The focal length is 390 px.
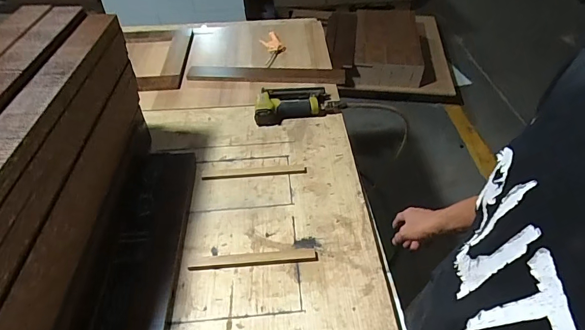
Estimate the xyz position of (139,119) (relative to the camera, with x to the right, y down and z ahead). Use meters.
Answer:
(-0.380, -0.113, 0.980)

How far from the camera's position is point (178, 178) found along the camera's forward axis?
0.91 m

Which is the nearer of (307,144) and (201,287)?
(201,287)

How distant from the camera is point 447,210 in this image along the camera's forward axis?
65.6 centimetres

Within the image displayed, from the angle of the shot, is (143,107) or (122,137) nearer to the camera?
(122,137)

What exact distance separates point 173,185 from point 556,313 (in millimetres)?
791

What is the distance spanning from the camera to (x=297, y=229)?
2.627ft

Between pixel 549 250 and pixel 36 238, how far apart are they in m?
0.60

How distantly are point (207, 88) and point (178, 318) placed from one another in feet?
2.41

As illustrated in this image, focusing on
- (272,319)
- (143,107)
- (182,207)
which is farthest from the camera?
(143,107)

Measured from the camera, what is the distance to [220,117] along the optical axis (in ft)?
3.64

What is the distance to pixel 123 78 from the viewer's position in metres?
0.88

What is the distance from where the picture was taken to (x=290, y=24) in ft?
5.22

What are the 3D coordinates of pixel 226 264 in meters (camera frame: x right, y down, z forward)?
(-0.122, 0.185, 0.734)

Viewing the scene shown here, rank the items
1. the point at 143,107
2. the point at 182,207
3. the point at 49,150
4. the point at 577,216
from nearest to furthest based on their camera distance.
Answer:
the point at 577,216, the point at 49,150, the point at 182,207, the point at 143,107

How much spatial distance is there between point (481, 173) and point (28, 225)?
91.72 inches

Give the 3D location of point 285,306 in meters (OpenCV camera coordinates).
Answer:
(-0.013, 0.242, 0.678)

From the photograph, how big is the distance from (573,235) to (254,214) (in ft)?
2.20

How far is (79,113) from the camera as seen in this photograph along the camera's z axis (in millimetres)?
683

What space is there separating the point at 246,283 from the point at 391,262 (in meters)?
1.10

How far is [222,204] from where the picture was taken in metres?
0.86

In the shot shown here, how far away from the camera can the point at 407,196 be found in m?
2.15

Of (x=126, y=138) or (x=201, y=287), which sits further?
(x=126, y=138)
